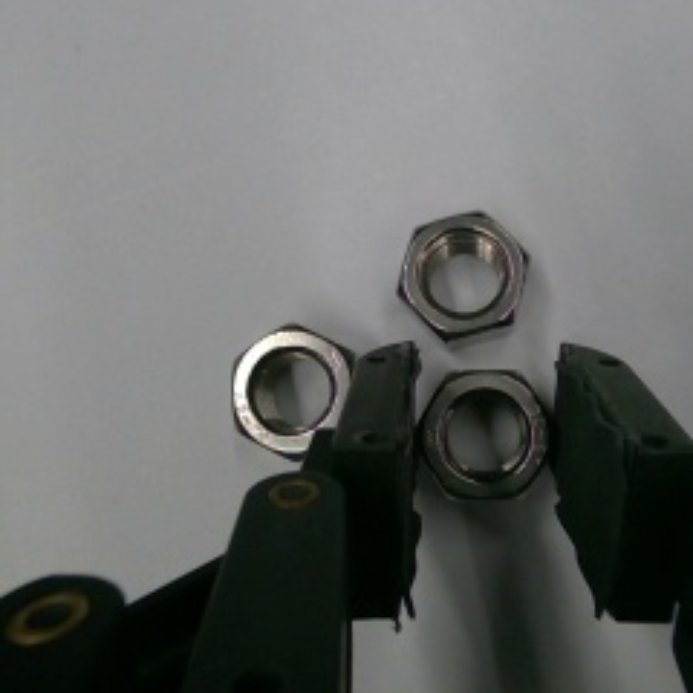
Query: What width must the gripper clear to close on the small steel hex nut at (x=463, y=235)? A rough figure will do.
Result: Looks like 22 mm.
Query: The small steel hex nut at (x=463, y=235) is how far from the shiny silver hex nut at (x=290, y=345)? A rough figure will do.
Result: It's about 35 mm.
Query: Depth to the shiny silver hex nut at (x=290, y=345), please. A rough figure will do.
Result: I'd say 108 mm.
Query: How far into the scene is the small steel hex nut at (x=463, y=235), counting from the camera? A rough figure will do.
Result: 109 mm.
